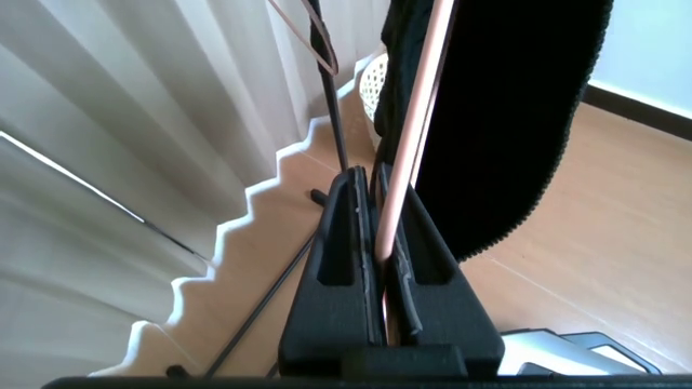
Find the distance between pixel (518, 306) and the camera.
The depth is 1122 mm.
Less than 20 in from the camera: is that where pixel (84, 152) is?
No
